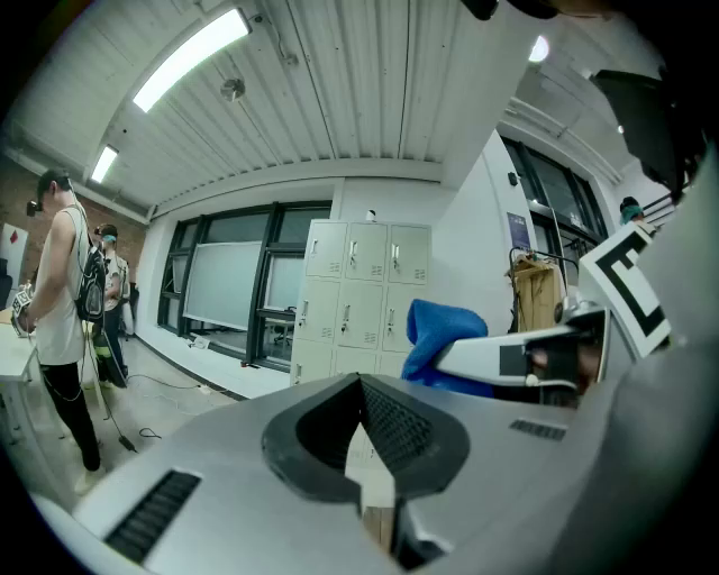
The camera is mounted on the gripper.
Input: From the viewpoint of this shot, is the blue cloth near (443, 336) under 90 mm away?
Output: No
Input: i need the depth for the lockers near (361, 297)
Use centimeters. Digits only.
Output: 112.3
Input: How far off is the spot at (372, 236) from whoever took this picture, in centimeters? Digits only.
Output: 117.8
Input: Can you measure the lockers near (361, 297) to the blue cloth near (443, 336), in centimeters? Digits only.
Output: 100.8
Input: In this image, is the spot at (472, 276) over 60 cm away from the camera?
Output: Yes
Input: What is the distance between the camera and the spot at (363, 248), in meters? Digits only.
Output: 1.170
